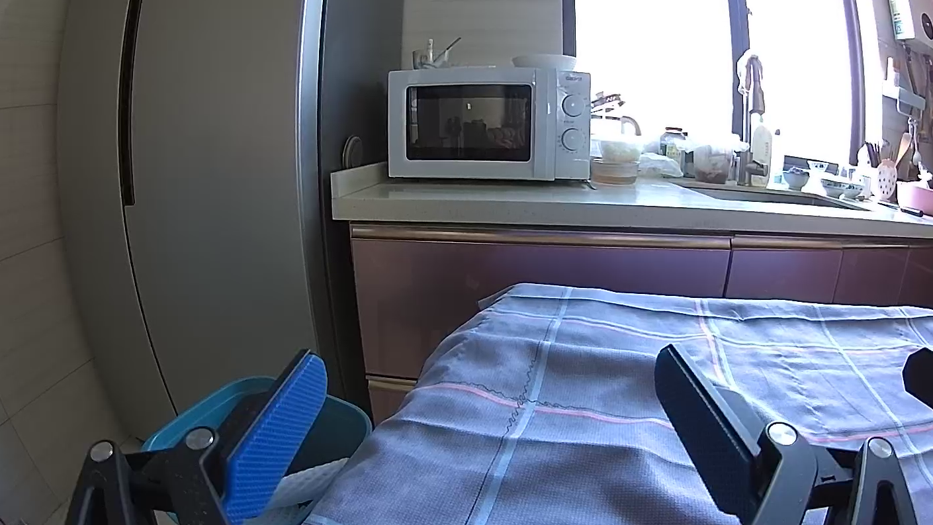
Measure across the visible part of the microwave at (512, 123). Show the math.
Real size: about 43.8 cm
Opposite edges: (388, 122), (589, 124)
Apparent size = sqrt((589 - 388)^2 + (124 - 122)^2) = 201 px
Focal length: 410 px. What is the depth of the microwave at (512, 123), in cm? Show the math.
Depth = focal length * real size / apparent size = 410 * 43.8 / 201 = 89.3 cm
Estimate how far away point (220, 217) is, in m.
0.617
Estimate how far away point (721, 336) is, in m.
0.364
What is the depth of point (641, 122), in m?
1.245
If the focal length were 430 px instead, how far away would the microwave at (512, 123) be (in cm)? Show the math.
Depth = focal length * real size / apparent size = 430 * 43.8 / 201 = 93.7 cm
